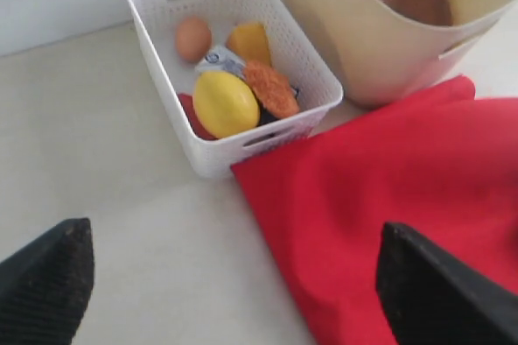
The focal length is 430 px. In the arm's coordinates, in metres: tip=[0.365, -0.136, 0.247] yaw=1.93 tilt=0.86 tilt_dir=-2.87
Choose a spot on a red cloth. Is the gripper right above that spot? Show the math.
Red cloth: pixel (427, 162)
Spot straight below the gripper: (203, 332)
Gap right in the image ≈ 0.221 m
Gap up in the image ≈ 0.159 m
Image right, in the arm's axes = (cos(yaw), sin(yaw)) = (cos(1.93), sin(1.93)) = (-0.352, 0.936)
Image up, in the arm's axes = (-sin(yaw), cos(yaw)) = (-0.936, -0.352)
Move = gap right × image right + gap up × image up = 0.221 × (-0.352, 0.936) + 0.159 × (-0.936, -0.352) = (-0.227, 0.151) m
New position = tip + move = (0.365, -0.136) + (-0.227, 0.151) = (0.138, 0.015) m
Distance to move = √((-0.227)² + 0.151²) = 0.273 m
Lined up (within 0.02 m)? 0.273 ≥ 0.02, so no
